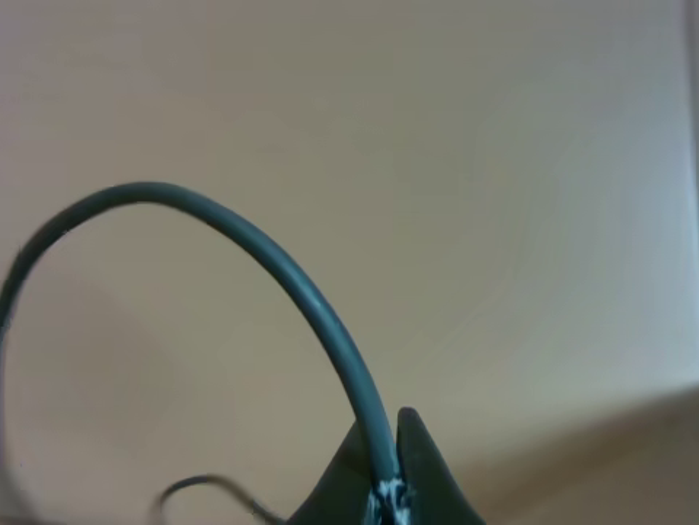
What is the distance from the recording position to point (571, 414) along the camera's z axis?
2.244 ft

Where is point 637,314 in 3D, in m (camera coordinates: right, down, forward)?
(0.370, 0.066, 0.572)

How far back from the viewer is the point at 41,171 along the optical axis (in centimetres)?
28.1

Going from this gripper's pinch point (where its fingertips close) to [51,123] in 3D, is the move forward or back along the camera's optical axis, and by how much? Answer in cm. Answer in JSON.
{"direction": "forward", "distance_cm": 17.0}

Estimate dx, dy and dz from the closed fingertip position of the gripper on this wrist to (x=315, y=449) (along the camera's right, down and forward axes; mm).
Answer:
(-47, 185, 463)

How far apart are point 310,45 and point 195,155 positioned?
9.4cm

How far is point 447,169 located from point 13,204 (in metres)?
0.28

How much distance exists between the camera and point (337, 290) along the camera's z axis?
39.9cm

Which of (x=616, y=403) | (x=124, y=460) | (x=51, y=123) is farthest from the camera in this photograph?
(x=616, y=403)

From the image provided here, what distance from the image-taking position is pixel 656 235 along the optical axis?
490mm

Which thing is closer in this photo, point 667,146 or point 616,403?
point 667,146

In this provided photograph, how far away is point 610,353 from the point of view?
2.001 feet

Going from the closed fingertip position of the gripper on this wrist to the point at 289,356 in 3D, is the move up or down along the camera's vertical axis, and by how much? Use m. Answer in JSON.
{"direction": "down", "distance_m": 0.052}

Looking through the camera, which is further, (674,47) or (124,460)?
(124,460)

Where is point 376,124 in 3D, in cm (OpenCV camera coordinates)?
(1.9, -9.3, 32.0)

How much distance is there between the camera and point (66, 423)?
1.418 feet

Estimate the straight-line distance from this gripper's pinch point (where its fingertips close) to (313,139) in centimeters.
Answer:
24.6

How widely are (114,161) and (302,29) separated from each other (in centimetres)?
13.2

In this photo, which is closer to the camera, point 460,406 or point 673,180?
point 673,180

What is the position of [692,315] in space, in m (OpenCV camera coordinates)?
(0.487, 0.075, 0.622)

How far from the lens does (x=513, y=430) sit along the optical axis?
660mm

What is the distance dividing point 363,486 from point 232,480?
562mm

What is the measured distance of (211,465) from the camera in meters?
0.53

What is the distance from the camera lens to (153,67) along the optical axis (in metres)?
0.26

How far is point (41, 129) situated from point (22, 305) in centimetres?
13.7

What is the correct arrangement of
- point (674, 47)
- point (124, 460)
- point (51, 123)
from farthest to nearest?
point (124, 460) → point (674, 47) → point (51, 123)

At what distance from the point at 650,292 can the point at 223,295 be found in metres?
0.50
